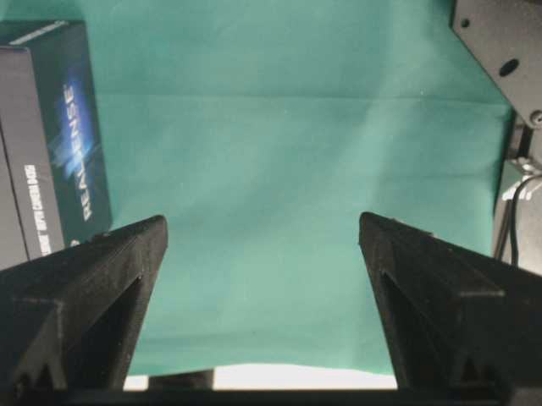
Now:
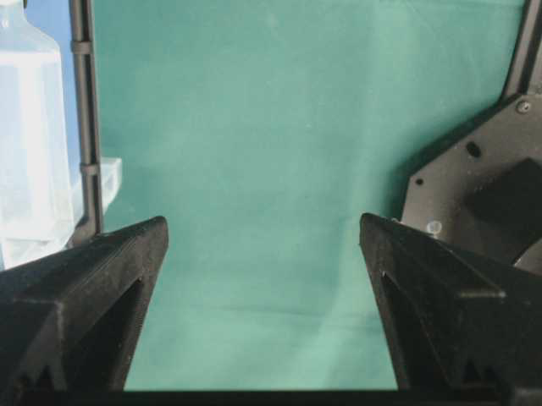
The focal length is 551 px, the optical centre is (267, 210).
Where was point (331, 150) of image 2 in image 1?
out of view
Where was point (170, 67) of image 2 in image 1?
out of view
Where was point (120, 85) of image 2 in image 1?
out of view
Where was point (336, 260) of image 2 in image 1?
[384, 18]
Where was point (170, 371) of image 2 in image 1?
[190, 189]
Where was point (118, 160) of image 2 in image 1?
out of view
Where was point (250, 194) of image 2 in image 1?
out of view
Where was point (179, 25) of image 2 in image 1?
out of view
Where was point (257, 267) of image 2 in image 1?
[287, 35]
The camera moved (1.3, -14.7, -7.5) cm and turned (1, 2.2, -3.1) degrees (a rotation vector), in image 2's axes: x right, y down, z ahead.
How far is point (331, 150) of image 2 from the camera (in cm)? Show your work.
In image 1: out of view, so can't triangulate
Estimated depth ≈ 38.2 cm
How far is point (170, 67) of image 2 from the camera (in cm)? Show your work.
In image 1: out of view, so can't triangulate
Estimated depth ≈ 35.8 cm
